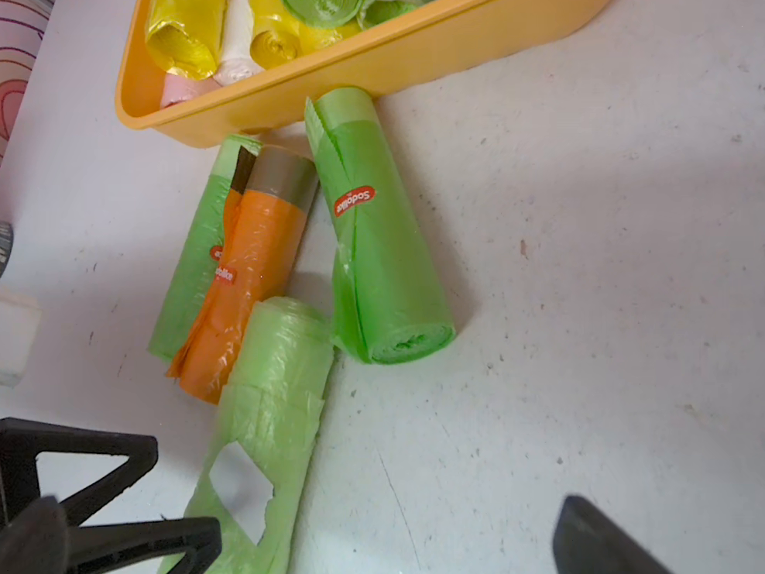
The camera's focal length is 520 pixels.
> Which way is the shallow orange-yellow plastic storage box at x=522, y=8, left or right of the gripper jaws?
right
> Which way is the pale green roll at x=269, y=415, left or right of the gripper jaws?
left
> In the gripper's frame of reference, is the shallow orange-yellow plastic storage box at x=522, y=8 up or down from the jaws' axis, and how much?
2.6 inches up
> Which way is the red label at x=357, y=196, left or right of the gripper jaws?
right
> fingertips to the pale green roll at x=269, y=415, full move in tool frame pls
0.8 inches left; 4.3 inches down; 5.3 inches forward
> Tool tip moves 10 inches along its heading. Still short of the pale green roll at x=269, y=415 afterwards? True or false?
false
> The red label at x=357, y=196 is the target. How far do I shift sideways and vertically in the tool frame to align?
0.9 inches right; 0.8 inches down
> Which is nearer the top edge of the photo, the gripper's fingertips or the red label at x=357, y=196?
the red label at x=357, y=196
